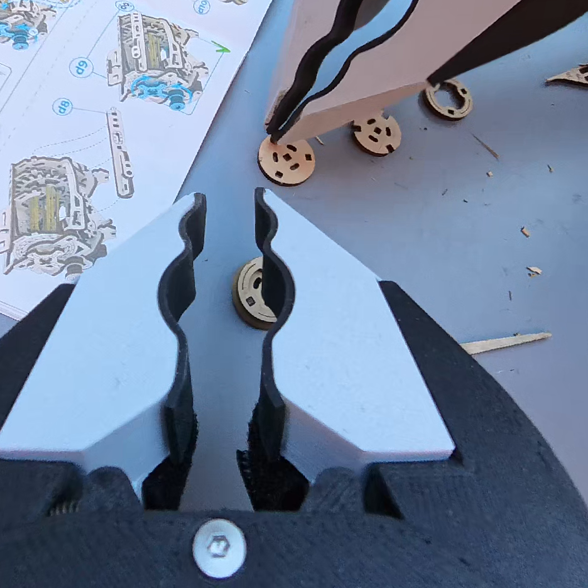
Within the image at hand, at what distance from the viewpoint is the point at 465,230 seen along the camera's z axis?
21.5 cm

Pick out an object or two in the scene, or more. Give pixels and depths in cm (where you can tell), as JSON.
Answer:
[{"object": "ring", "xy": [447, 98]}, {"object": "thicker wooden wheel", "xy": [248, 292], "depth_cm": 17.0}, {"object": "open instruction booklet", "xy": [23, 48], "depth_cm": 16.4}]

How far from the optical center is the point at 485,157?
22.8cm

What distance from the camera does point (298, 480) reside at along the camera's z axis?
0.553ft

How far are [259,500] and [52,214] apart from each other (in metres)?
0.128

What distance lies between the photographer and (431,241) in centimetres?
20.8

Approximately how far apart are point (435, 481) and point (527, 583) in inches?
0.51

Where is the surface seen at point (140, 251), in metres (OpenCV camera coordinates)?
(-0.036, -0.011, 0.100)

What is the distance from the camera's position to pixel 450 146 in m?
0.223

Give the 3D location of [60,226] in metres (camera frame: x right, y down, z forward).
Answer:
(-0.090, -0.027, 0.159)

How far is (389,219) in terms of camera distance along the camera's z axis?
0.669ft

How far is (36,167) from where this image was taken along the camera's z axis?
0.160 metres

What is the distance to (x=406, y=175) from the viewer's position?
212mm
